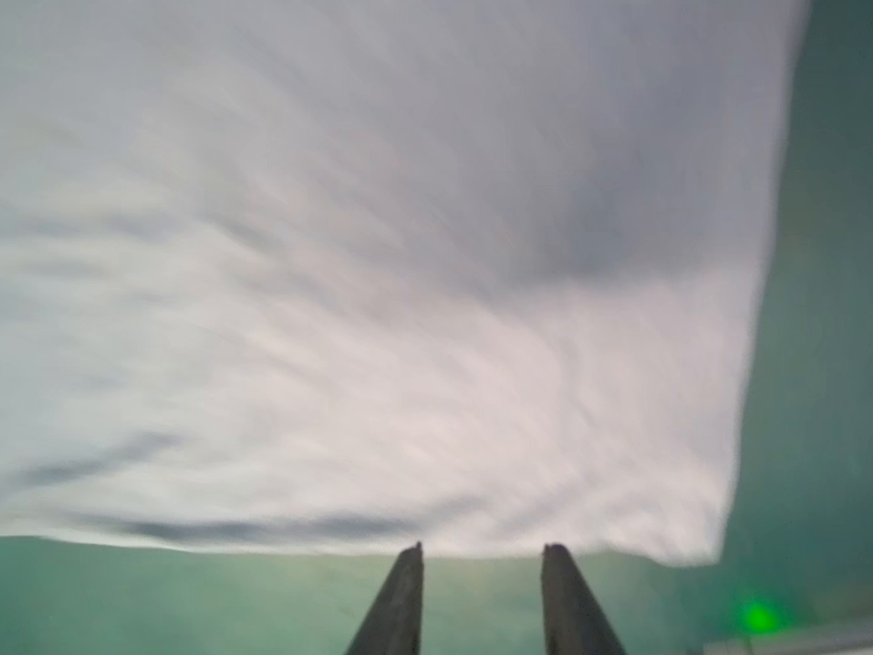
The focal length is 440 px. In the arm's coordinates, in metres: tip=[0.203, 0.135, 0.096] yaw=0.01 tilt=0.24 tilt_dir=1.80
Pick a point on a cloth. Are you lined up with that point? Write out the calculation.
Cloth: pixel (312, 252)
Spot straight below the gripper: (481, 408)
Error right in the image ≈ -0.063 m
Error up in the image ≈ 0.060 m
Image right, in the arm's axes = (cos(yaw), sin(yaw)) = (cos(0.01), sin(0.01)) = (1.000, 0.010)
Image up, in the arm's axes = (-sin(yaw), cos(yaw)) = (-0.010, 1.000)
Move = error right · image right + error up · image up = -0.063 · (1.000, 0.010) + 0.060 · (-0.010, 1.000) = (-0.064, 0.059) m
New position = tip + move = (0.203, 0.135) + (-0.064, 0.059) = (0.139, 0.194) m
Length of the move = √((-0.064)² + 0.059²) = 0.087 m
Lined up (within 0.02 m)? 0.087 ≥ 0.02, so no
